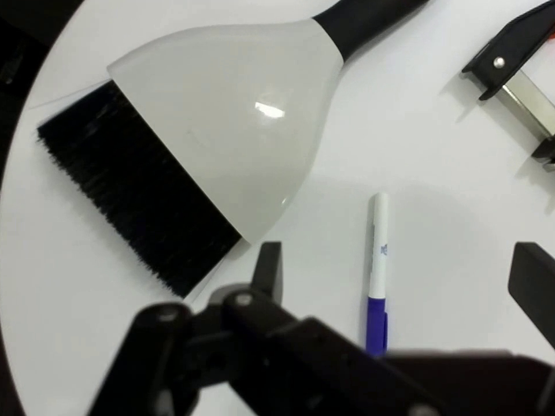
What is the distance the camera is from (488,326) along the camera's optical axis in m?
0.30

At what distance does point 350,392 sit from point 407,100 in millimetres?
261

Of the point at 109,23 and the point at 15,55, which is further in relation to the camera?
the point at 15,55

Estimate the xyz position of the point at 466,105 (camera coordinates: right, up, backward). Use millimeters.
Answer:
(137, 75, -297)

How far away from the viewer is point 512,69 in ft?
0.92

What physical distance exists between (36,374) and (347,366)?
0.29 m

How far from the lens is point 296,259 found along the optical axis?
301 mm

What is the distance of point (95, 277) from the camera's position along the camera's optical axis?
30.0 cm

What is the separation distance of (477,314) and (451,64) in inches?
7.28

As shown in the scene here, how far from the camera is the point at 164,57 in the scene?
0.890ft

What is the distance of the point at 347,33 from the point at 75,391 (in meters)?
0.30

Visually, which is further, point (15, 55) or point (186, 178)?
point (15, 55)

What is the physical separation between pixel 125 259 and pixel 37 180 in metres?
0.08

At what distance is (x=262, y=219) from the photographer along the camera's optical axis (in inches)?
11.11

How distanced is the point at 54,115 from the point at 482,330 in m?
0.33

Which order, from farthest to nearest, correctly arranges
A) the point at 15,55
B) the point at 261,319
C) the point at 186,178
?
the point at 15,55
the point at 186,178
the point at 261,319

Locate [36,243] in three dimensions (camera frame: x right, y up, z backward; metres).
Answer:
(-0.159, -0.024, -0.298)

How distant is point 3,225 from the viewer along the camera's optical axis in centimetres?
29.7

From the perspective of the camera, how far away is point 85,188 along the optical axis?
0.28 metres

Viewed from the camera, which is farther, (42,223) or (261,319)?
(42,223)

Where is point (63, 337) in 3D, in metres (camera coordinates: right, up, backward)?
(-0.143, -0.088, -0.301)

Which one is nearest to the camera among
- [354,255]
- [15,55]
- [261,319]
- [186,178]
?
[261,319]

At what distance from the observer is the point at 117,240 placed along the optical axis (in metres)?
0.30
